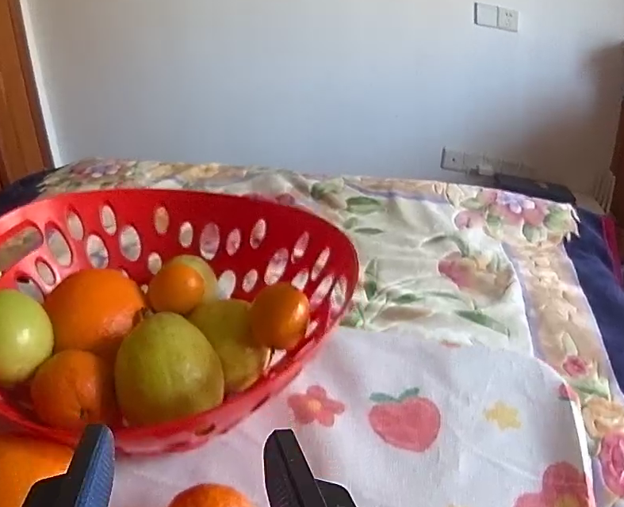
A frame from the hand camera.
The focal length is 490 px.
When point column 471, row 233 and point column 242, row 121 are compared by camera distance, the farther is point column 242, row 121.
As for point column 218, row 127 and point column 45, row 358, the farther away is point column 218, row 127.
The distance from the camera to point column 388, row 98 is one hundred eighty-five centimetres.
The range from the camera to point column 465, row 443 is twenty-eight centimetres.
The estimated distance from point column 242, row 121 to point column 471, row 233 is one hundred twenty-three centimetres.
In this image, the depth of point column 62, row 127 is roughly two hundred seven centimetres.
